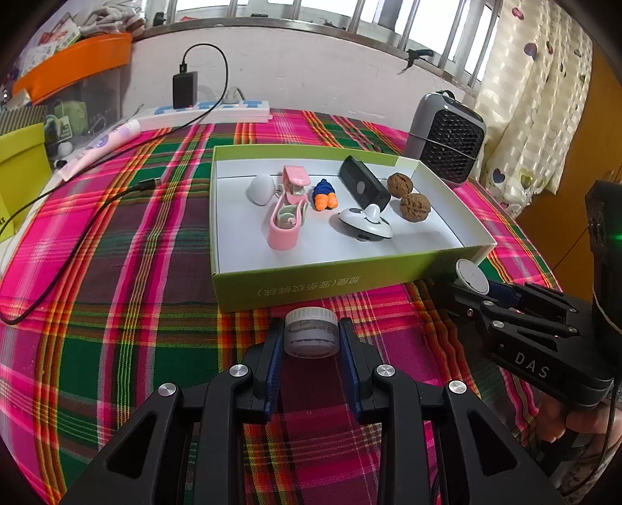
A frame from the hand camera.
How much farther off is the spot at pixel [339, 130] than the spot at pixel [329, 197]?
7.3 in
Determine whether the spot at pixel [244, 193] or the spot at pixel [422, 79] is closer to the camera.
the spot at pixel [244, 193]
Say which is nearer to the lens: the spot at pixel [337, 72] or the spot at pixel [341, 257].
the spot at pixel [341, 257]
